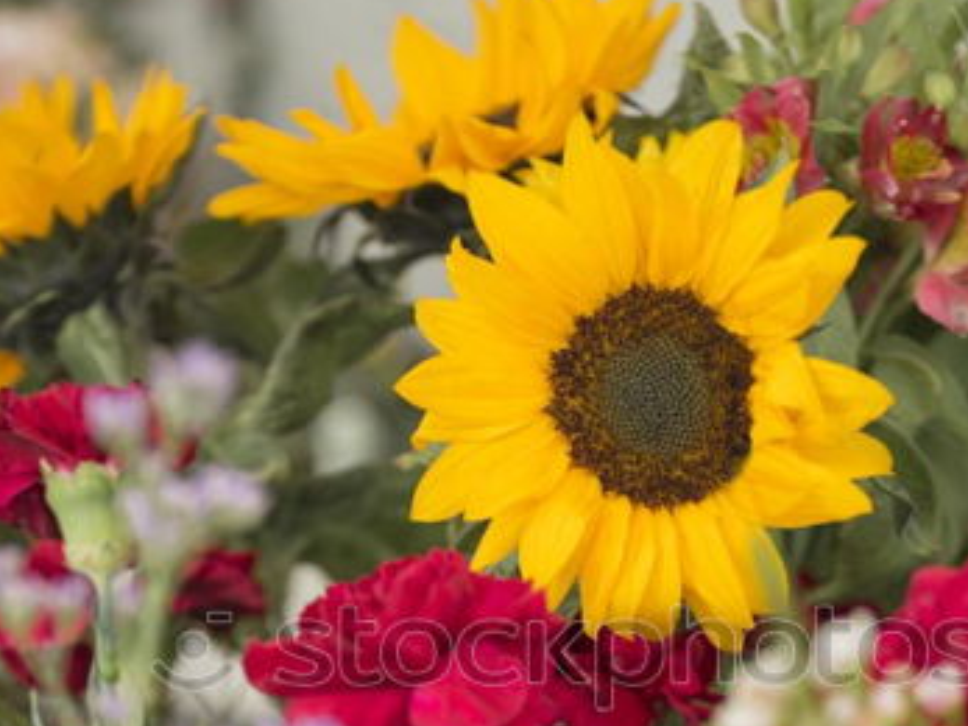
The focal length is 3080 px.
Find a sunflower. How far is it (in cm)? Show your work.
Pixel: (645, 383)
Endpoints: (634, 160), (656, 629)
Size in the image = sqrt((656 - 634)^2 + (629 - 160)^2) = 470 px
Actual size ≈ 11.0 cm
Depth = focal length * actual size / size in the image = 3080 * 11.0 / 470 = 72.1 cm
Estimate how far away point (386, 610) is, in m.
0.695
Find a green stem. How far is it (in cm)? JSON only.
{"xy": [107, 724], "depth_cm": 66.7}
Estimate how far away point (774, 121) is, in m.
0.758
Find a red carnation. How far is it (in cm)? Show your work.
Pixel: (414, 665)
Endpoints: (255, 685), (548, 646)
Size in the image = sqrt((548 - 255)^2 + (685 - 646)^2) = 296 px
Actual size ≈ 6.7 cm
Depth = focal length * actual size / size in the image = 3080 * 6.7 / 296 = 69.7 cm
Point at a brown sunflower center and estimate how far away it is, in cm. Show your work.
Pixel: (654, 397)
Endpoints: (617, 294), (693, 498)
Size in the image = sqrt((693 - 617)^2 + (498 - 294)^2) = 218 px
Actual size ≈ 5.2 cm
Depth = focal length * actual size / size in the image = 3080 * 5.2 / 218 = 73.5 cm
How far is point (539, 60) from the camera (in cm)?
80.1
